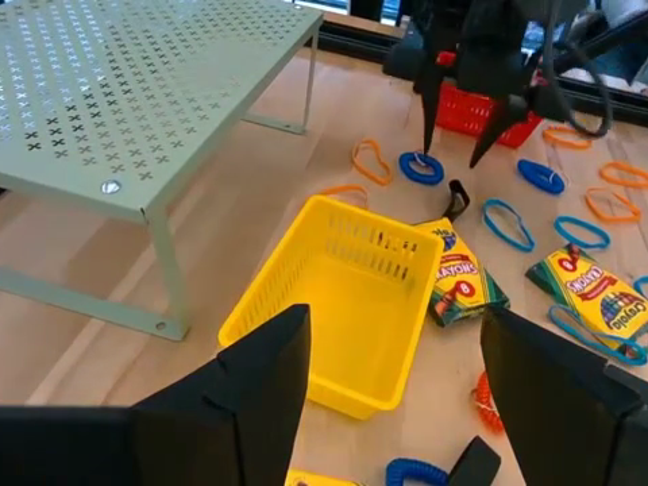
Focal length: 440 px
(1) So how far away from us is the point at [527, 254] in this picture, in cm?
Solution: 42.9 cm
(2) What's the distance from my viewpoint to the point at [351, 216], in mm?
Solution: 363 mm
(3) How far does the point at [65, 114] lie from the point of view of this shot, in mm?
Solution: 267 mm
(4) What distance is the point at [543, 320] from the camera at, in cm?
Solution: 36.5 cm
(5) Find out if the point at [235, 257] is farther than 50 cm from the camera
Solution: no
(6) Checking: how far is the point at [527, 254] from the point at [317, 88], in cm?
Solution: 37.6 cm
